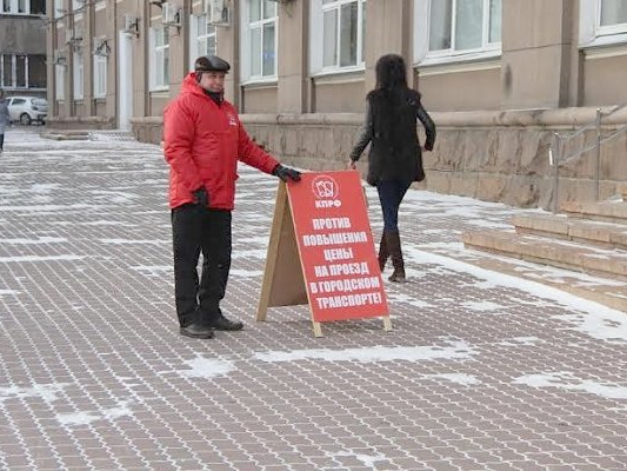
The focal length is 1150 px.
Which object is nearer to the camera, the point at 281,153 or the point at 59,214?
the point at 59,214

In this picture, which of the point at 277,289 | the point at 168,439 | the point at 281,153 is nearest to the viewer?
the point at 168,439

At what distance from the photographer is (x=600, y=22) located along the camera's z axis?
13841 mm

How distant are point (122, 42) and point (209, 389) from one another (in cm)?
3270

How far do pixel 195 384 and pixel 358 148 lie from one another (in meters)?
3.47

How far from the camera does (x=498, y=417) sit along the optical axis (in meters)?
5.39

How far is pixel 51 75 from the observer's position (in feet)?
158

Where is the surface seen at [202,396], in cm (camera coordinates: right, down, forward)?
(-55, 80, 572)

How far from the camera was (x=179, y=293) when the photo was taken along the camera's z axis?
7.22 metres

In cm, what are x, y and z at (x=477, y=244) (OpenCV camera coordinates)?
(155, 8, 1089)

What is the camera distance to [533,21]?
14619 mm

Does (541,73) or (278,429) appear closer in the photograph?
(278,429)

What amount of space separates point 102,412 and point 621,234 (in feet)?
18.4

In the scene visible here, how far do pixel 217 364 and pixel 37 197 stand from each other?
36.1ft

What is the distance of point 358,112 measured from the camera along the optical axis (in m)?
19.9

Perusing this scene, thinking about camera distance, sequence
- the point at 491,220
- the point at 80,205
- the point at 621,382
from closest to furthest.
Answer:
1. the point at 621,382
2. the point at 491,220
3. the point at 80,205

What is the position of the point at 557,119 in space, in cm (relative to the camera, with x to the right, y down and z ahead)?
(291, -139, 1378)

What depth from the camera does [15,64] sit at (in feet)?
203

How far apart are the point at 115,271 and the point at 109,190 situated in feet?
28.5

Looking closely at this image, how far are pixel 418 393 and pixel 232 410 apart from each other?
970 mm

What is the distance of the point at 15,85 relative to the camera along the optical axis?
62.5 meters

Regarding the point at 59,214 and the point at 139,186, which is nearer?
the point at 59,214

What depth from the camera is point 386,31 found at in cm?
1860
